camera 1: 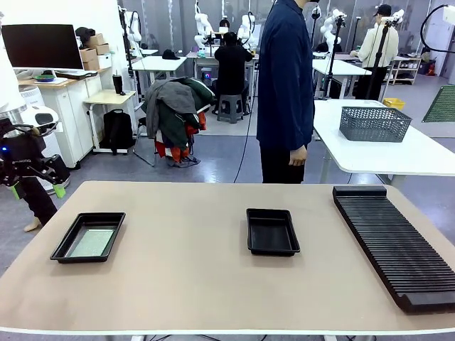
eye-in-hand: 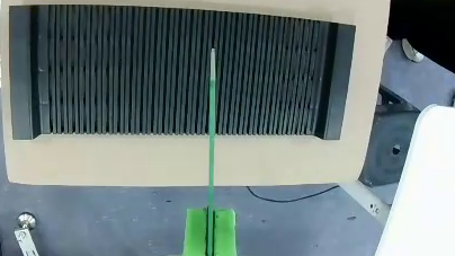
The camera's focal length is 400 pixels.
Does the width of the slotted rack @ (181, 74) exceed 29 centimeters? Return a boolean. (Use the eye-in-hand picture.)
false

